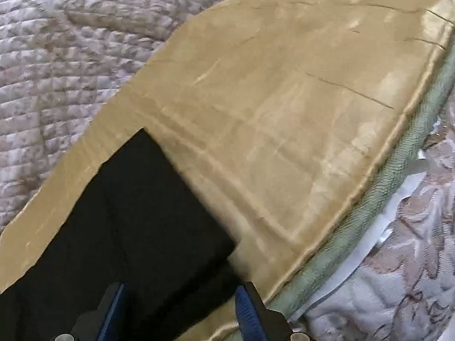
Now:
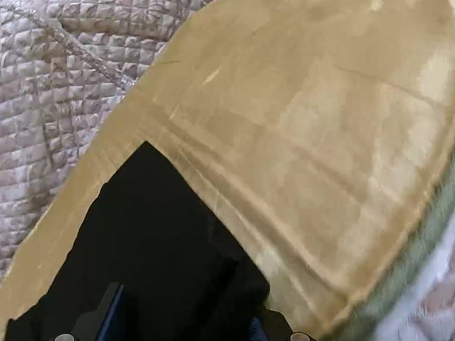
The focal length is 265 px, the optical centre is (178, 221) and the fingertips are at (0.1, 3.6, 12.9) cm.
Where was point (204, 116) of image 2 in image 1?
[192, 111]
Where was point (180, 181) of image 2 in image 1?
[169, 162]
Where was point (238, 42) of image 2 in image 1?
[229, 47]
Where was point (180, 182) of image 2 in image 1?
[169, 162]
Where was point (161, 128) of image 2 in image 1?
[153, 120]
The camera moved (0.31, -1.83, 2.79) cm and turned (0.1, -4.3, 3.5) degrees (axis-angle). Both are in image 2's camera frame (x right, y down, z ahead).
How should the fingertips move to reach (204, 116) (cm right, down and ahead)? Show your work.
Same point in image 1: (192, 111)
Lens distortion: small
Without the rotation = (192, 111) rotated by (-0.1, 4.3, -3.5) degrees = (205, 110)
Parallax in y = 110 - 116 = -6 px, too small to triangulate
Depth ≈ 20.1 cm
Right of the camera ≈ 2.1 cm
Down from the camera ≈ -8.4 cm
From the fingertips = (right, down, depth) - fingertips = (2.1, -8.4, 20.1) - (0.1, 3.6, 12.9) = (2.0, -12.0, 7.2) cm
Is that point where the fingertips would close? no
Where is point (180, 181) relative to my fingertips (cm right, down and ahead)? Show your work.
Same point in image 1: (169, 162)
Lens distortion: too large to triangulate
Depth ≈ 16.3 cm
Right of the camera = (x - centre x) * depth / focal length = (180 - 178) * 16.3 / 265 = 0.1 cm
Down from the camera = (y - centre y) * depth / focal length = (181 - 221) * 16.3 / 265 = -2.5 cm
From the fingertips = (right, down, depth) - fingertips = (0.1, -2.5, 16.3) - (0.1, 3.6, 12.9) = (0.0, -6.1, 3.4) cm
Is that point where the fingertips would close? no
